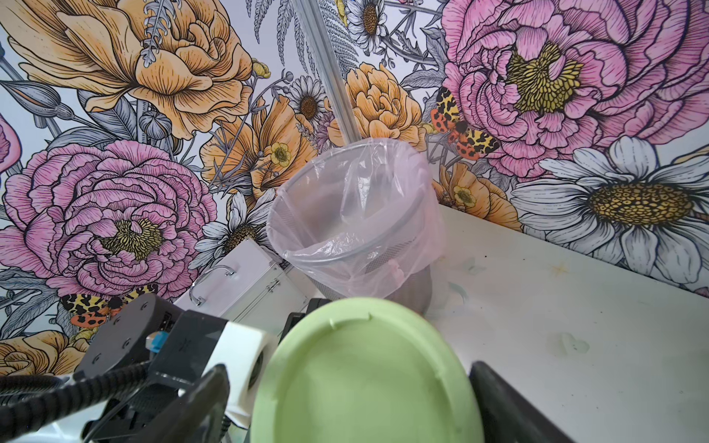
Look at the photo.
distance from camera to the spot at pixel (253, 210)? 26.2 in
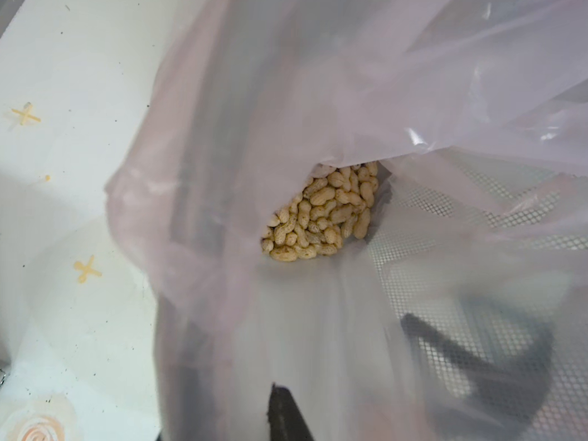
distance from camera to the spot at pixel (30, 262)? 11.3 in
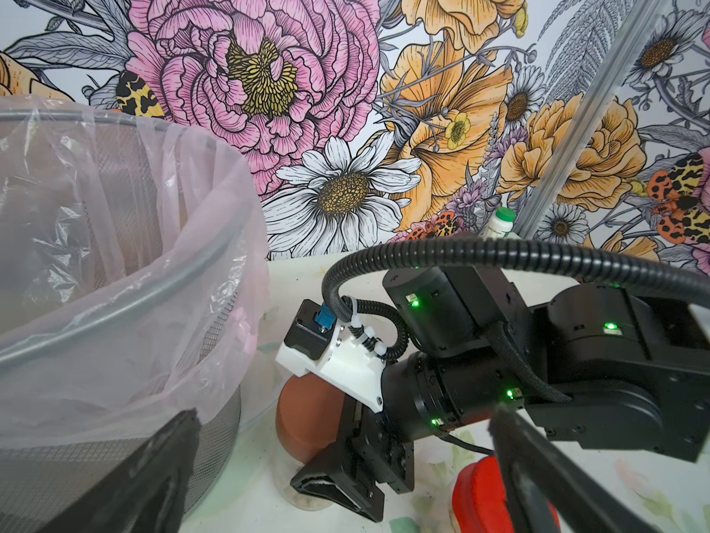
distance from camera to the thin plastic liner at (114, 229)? 9.1 in
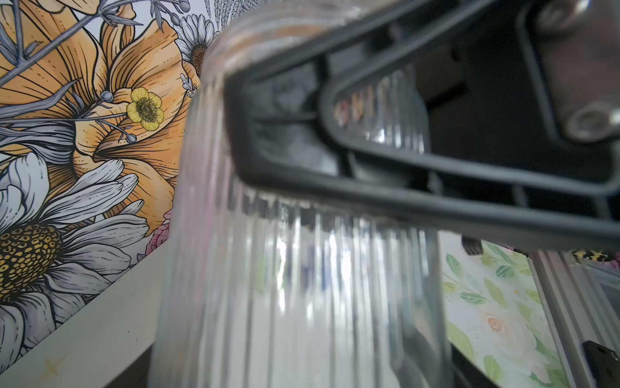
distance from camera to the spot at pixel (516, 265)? 18.5 in
